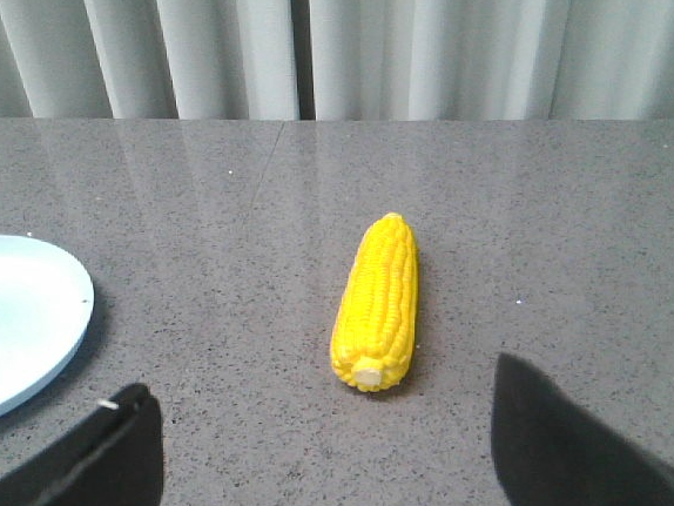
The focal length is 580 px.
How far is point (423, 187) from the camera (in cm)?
57.0
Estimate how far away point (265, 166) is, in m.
0.62
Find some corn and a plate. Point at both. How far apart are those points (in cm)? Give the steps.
Corn: pixel (373, 329), depth ≈ 34.1 cm
Plate: pixel (19, 292), depth ≈ 45.2 cm
Difference in the image plane ≈ 26.5 cm
Depth difference = 45.2 - 34.1 = 11.1 cm
Distance = sqrt(difference in the image plane^2 + depth difference^2) = sqrt(26.5^2 + 11.1^2) = 28.7 cm
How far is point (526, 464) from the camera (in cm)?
10.1
